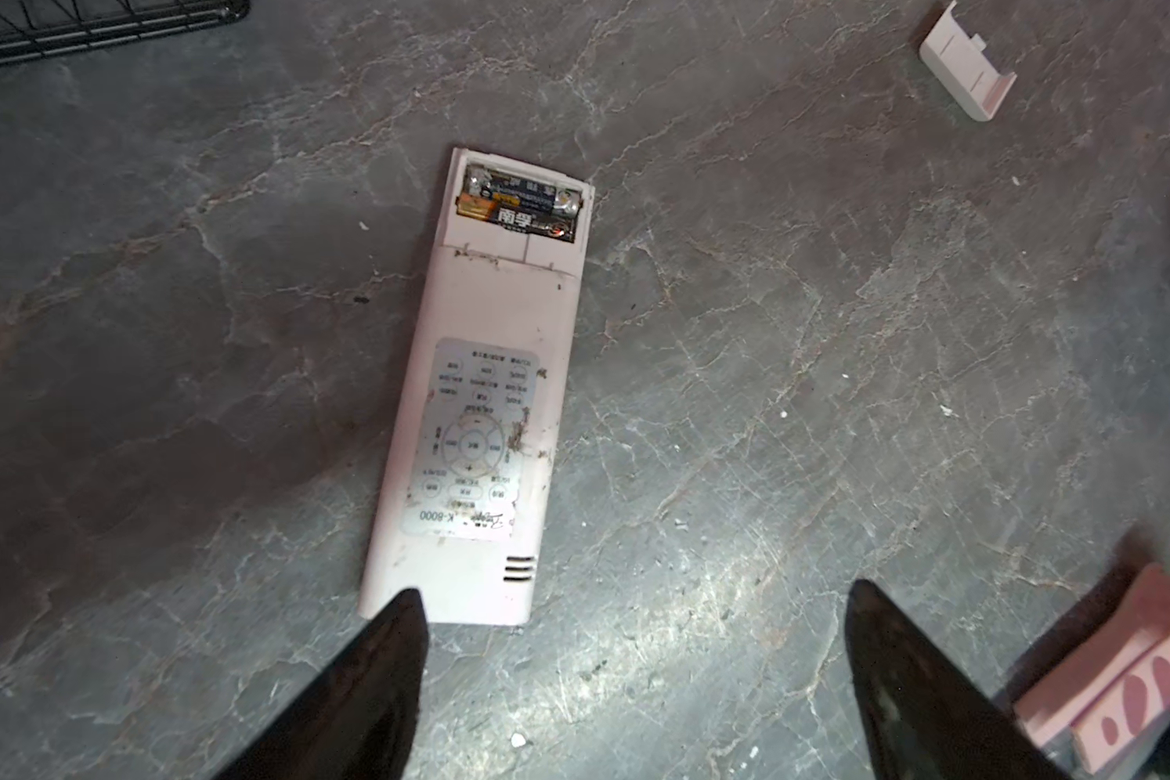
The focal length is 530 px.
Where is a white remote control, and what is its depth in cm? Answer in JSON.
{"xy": [456, 536], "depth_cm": 17.6}
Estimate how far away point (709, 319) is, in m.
0.234
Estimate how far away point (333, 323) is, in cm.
18.8
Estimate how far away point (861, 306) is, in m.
0.261
